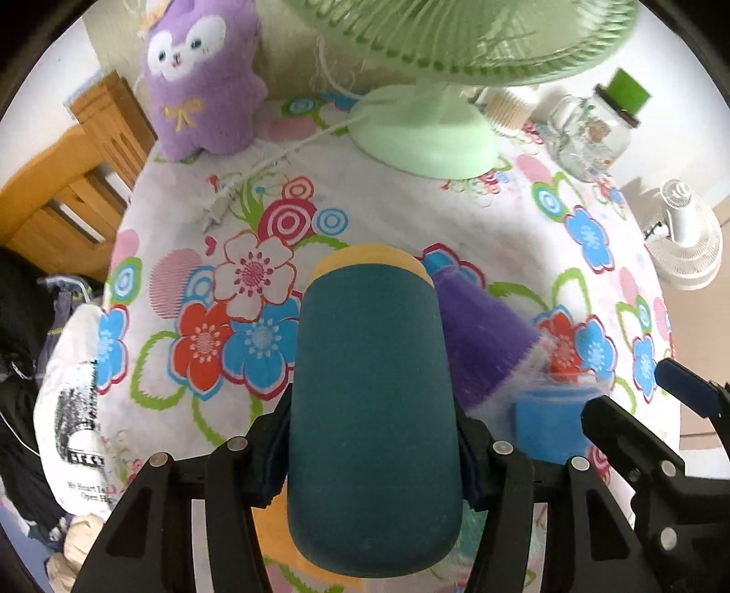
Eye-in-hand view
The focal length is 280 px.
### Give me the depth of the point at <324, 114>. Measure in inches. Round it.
10 in

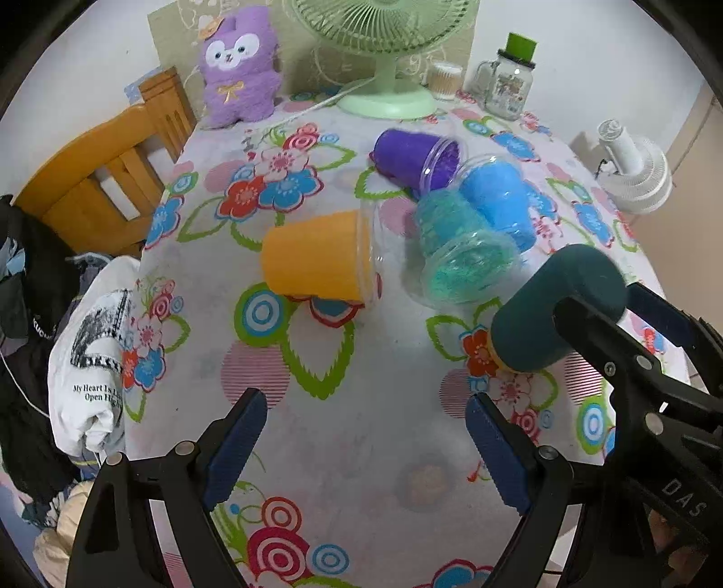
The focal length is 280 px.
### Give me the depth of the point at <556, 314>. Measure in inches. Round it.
4 in

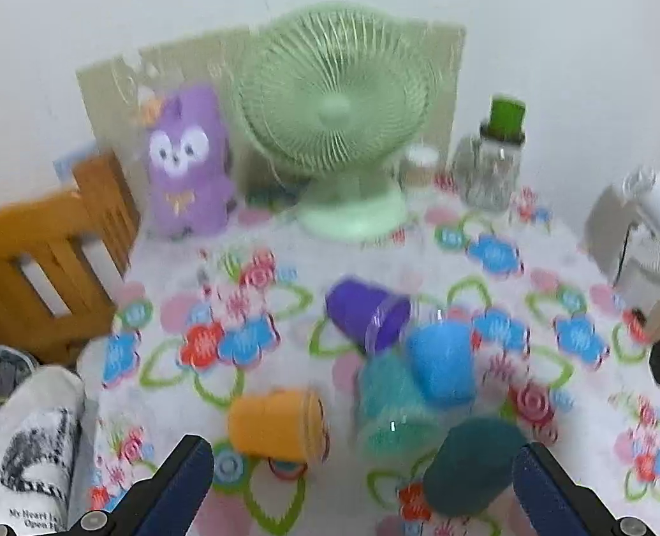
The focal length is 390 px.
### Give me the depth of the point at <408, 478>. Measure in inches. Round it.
12 in

